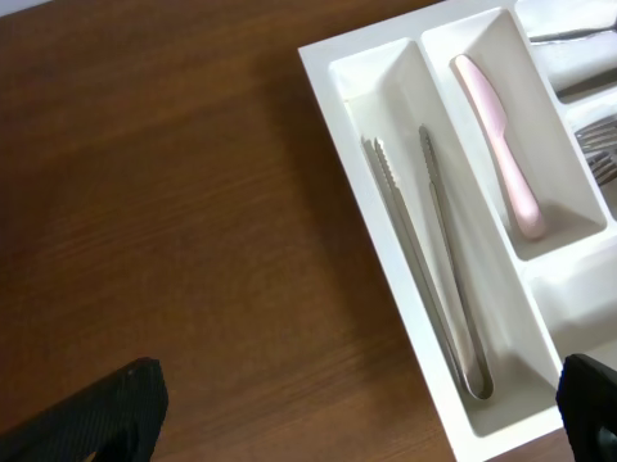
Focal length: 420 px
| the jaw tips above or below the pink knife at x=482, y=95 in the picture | below |
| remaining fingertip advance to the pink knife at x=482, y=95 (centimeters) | 32 |
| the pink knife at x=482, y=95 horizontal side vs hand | right |
